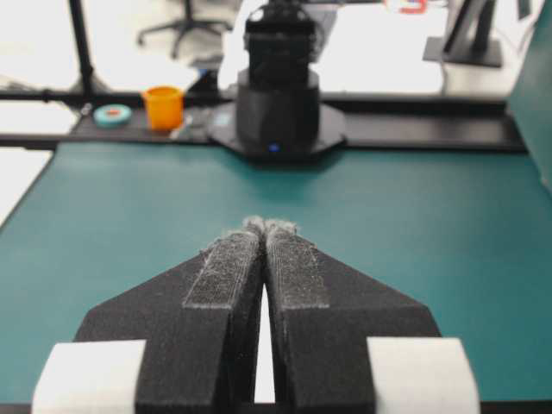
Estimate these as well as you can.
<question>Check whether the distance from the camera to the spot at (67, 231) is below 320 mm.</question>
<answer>Nope</answer>
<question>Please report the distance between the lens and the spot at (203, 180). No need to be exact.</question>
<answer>755 mm</answer>
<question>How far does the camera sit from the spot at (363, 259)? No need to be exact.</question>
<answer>613 mm</answer>
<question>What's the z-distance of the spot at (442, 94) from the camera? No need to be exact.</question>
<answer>1009 mm</answer>
